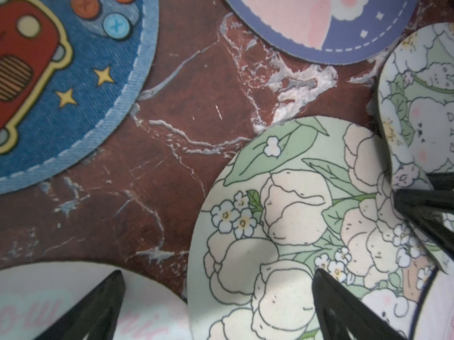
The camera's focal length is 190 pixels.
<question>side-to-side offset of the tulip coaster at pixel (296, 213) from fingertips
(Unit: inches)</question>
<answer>right by 2 in</answer>
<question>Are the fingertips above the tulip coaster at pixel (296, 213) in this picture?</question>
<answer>no</answer>
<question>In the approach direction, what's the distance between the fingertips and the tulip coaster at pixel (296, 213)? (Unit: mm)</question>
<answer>33 mm</answer>
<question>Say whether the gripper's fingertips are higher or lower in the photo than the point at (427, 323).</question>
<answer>higher</answer>
